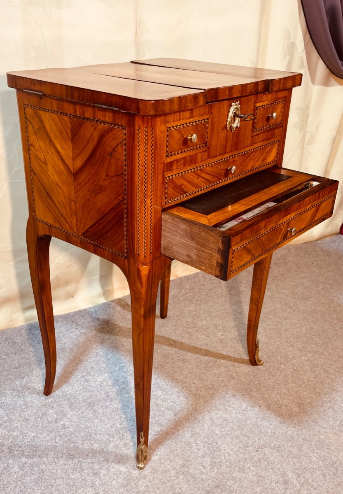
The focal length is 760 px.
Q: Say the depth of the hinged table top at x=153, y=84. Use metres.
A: 1.59 m
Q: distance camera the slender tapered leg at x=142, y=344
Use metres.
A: 1.62 m
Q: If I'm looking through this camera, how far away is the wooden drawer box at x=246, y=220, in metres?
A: 1.52 m
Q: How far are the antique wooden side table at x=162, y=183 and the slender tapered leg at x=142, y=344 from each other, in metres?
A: 0.36 m
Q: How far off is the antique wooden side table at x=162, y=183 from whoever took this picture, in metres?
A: 1.50 m
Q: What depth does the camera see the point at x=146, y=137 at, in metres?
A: 1.44 m
